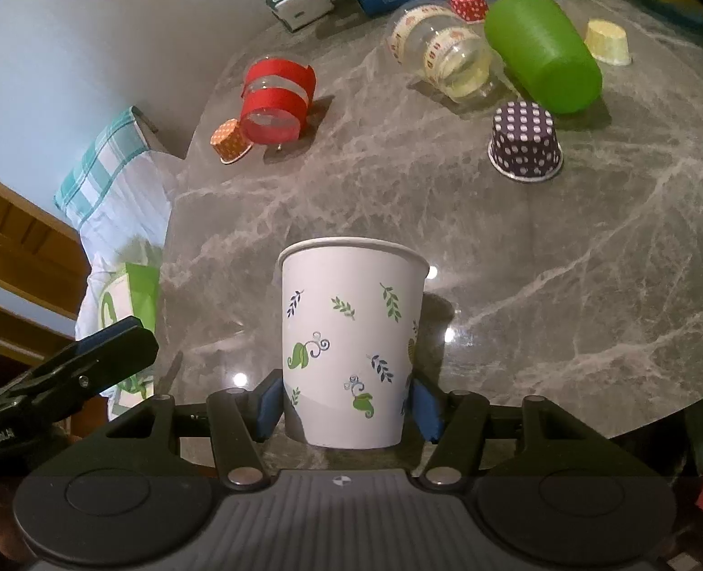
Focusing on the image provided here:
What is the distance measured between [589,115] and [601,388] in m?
0.187

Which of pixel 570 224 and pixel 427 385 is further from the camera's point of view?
pixel 570 224

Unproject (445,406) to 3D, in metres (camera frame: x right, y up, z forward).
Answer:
(0.030, -0.038, 0.099)

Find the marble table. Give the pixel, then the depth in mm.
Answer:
[555,275], 153 mm

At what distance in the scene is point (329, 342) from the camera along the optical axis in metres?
0.115

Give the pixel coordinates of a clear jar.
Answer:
(441, 49)

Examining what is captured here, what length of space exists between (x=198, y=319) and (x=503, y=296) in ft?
0.728

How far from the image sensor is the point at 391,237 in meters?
0.204

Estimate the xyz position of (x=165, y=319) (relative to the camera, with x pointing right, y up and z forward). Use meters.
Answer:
(-0.169, -0.029, 0.273)

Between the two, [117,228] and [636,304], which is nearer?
[636,304]

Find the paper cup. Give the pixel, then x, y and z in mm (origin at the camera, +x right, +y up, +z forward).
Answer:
(353, 343), at (1, -20, 114)

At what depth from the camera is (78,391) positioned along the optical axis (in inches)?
3.88

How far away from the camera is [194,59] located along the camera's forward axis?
56.7cm

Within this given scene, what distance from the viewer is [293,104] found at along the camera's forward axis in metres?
0.251

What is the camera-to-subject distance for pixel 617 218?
14.5 cm

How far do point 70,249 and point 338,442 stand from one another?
1468mm

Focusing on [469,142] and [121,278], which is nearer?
[469,142]

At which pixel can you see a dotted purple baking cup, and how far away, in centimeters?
(525, 144), 16.0 centimeters

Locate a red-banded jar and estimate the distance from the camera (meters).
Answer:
(276, 101), 0.244 meters

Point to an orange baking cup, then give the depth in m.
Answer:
(228,140), 0.305 m

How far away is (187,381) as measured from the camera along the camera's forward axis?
23.2 cm

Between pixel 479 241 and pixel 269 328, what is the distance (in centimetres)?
14.1

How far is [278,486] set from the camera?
53mm
